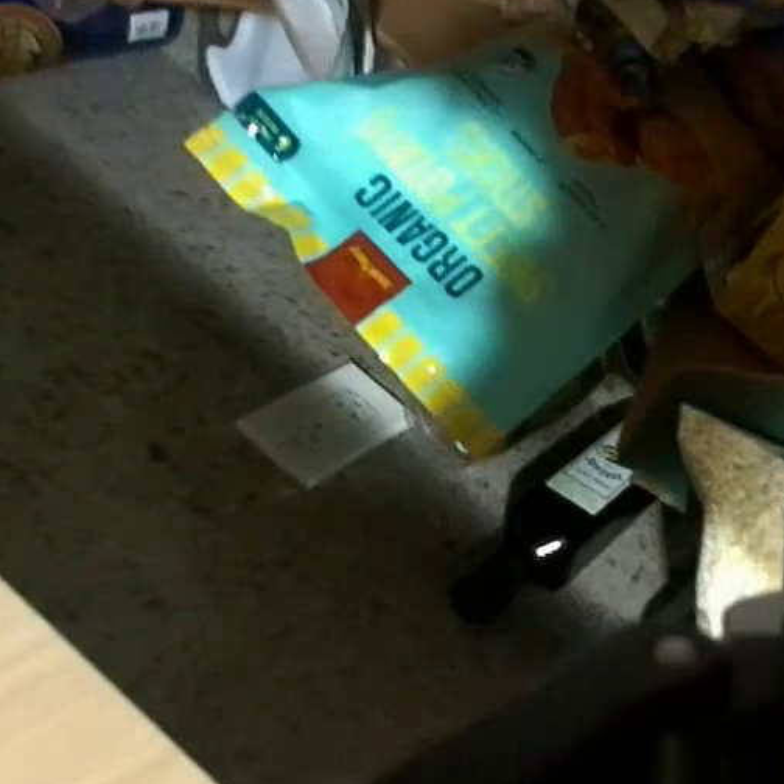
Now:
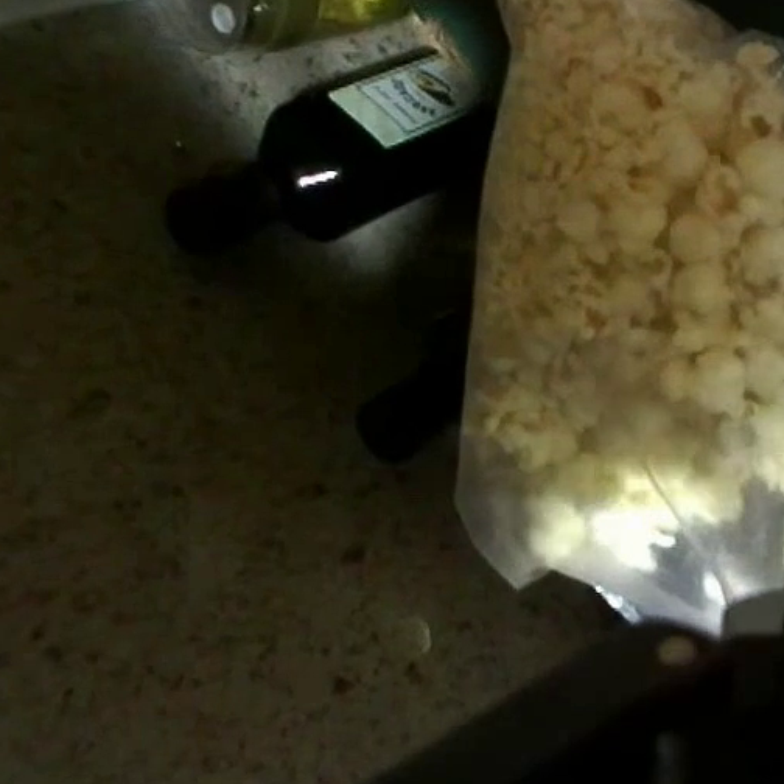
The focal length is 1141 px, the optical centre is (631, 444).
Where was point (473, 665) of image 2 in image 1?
out of view
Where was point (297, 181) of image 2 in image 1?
[536, 552]
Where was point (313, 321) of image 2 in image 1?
[558, 652]
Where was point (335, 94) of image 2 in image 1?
[550, 481]
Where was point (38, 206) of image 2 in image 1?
[365, 608]
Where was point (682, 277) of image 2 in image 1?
out of view
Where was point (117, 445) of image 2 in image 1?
hidden
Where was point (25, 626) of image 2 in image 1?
out of view
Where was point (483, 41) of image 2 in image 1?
[676, 486]
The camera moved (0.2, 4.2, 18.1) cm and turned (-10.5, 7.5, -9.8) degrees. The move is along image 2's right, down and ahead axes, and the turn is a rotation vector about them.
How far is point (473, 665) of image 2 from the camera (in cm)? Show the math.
Match in image 1: out of view, so can't triangulate
Depth ≈ 53.1 cm
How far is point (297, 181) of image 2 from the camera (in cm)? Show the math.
Match in image 1: (536, 552)
Lens distortion: small
Corrected for the turn = (536, 552) rotated by (10.5, -7.5, 9.8) degrees = (384, 312)
Shift in y = 312 - 181 = 131 px
Pixels from centre = 312 - 444 = -132 px
Depth = (focal length × move down - pixels from centre × move ahead) / shift = (1141 × 4.2 - (-132) × 18.1) / 131 = (4792.2 - (-2389.2)) / 131 = 7181.4 / 131 = 54.8 cm
